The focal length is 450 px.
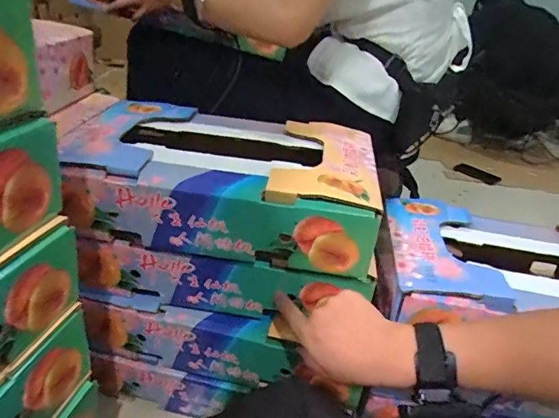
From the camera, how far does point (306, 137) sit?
647mm

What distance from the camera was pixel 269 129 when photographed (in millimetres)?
677

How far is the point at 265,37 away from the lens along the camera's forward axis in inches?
28.35

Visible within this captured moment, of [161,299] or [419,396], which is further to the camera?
[161,299]

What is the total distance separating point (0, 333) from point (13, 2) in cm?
23.9

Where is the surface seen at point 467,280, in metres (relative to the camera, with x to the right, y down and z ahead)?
(0.227, 0.087, 0.542)

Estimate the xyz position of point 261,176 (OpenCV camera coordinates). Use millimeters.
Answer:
(-21, -38, 525)

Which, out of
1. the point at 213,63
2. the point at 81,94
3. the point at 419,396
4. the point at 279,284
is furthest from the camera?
the point at 213,63

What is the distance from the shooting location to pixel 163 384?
2.117ft

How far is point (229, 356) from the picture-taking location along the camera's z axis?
1.945ft

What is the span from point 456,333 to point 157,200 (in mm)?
334

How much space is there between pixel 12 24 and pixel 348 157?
393 mm

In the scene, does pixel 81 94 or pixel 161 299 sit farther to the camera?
pixel 81 94

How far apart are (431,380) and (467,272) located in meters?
0.195

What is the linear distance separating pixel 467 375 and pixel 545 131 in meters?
2.358

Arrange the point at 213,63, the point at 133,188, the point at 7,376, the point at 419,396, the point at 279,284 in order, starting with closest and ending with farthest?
the point at 7,376
the point at 419,396
the point at 133,188
the point at 279,284
the point at 213,63

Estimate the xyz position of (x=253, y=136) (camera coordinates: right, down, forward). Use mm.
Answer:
(-38, -106, 652)

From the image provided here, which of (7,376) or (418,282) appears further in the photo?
(418,282)

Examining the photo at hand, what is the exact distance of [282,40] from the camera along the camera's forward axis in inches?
27.67

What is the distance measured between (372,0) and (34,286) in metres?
0.699

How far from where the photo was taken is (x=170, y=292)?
583 millimetres

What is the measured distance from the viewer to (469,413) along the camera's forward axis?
417 millimetres

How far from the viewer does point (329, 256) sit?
1.671 feet
